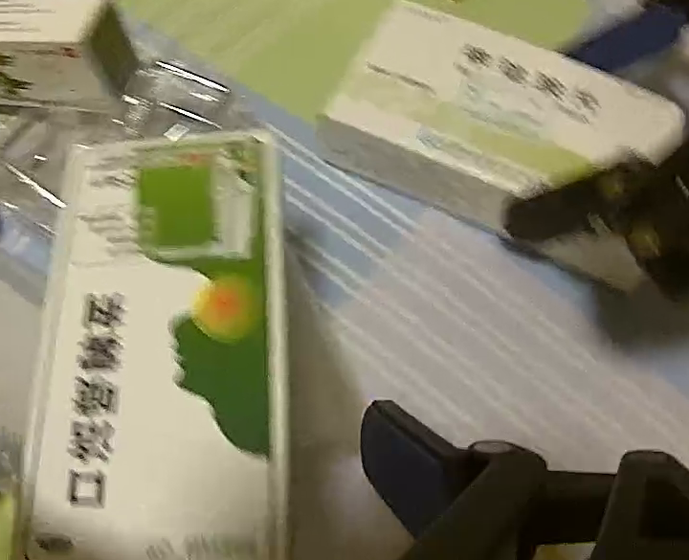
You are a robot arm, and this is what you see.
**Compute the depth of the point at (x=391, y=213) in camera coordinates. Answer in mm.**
It's roughly 245mm from the lens.

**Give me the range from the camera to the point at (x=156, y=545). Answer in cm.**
12.3cm.

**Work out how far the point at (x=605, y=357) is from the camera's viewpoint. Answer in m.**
I'd estimate 0.223m.

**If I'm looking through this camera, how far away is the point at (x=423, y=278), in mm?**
Maybe 234mm.

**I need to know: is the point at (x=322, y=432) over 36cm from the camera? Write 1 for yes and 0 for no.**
0

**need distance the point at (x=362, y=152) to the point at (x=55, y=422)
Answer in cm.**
About 14.0cm apart.

